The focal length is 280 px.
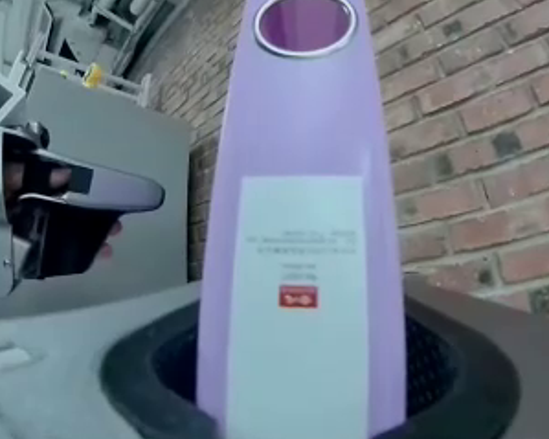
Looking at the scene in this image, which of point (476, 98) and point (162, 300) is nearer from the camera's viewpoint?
point (162, 300)

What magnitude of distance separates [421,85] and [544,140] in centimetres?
23.0

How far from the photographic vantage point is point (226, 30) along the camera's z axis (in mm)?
921

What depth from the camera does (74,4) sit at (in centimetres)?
142.8

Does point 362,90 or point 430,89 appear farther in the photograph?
point 430,89

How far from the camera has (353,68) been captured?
0.08 m

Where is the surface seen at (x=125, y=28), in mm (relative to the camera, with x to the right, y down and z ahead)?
(-1058, -1199, 1463)

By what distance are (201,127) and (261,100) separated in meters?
0.97

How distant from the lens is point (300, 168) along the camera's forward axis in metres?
0.08

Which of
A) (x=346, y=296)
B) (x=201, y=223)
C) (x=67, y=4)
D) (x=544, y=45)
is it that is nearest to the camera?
(x=346, y=296)

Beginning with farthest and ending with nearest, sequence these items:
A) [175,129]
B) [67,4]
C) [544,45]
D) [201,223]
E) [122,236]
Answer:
[67,4] > [201,223] > [175,129] > [122,236] > [544,45]

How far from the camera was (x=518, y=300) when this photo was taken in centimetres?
32.0

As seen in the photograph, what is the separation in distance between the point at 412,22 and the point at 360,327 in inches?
23.15

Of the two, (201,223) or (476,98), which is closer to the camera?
(476,98)

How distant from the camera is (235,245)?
0.08 m

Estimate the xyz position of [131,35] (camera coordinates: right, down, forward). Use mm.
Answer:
(-1026, -1167, 1507)

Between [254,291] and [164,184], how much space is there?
78.9cm

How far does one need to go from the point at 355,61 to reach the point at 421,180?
0.40 metres

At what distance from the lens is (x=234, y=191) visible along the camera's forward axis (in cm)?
8.6

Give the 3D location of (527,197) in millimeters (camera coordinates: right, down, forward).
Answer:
(360, -7, 307)

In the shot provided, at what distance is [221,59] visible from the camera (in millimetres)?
921

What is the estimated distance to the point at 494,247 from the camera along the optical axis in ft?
1.13
